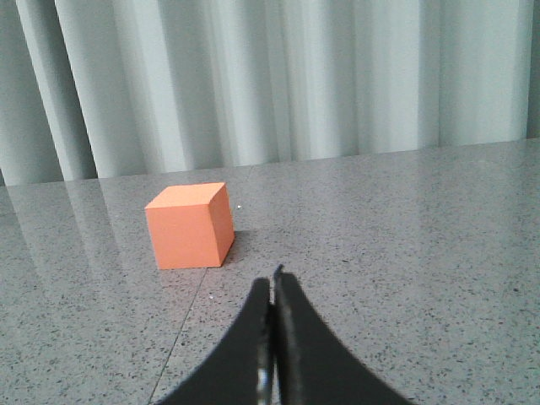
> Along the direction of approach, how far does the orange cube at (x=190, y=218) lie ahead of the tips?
24 cm.
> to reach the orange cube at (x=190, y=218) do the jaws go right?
No.
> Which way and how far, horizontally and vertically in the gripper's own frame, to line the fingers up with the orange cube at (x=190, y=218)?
7 cm to the left, 8 cm down.
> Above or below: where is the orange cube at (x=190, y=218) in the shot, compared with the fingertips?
Above.
